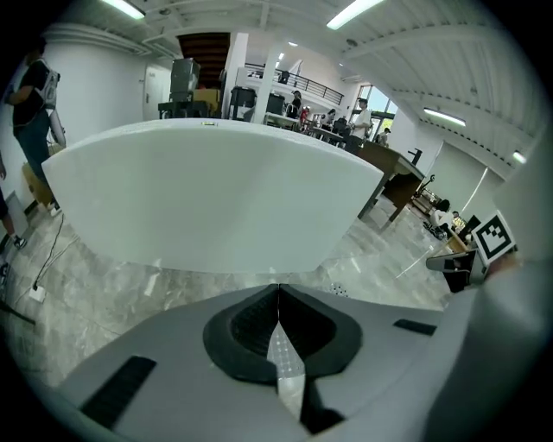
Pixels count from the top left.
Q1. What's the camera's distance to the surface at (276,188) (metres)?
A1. That's 0.310 metres.

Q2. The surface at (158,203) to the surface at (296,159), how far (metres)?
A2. About 0.363 metres.

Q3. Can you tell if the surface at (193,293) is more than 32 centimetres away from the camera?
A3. yes

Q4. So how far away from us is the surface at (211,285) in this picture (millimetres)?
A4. Somewhere near 494 millimetres.

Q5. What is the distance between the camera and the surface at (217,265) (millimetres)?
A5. I'd say 504 millimetres.

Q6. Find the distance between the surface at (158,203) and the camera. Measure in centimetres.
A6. It's roughly 26.7 centimetres from the lens.

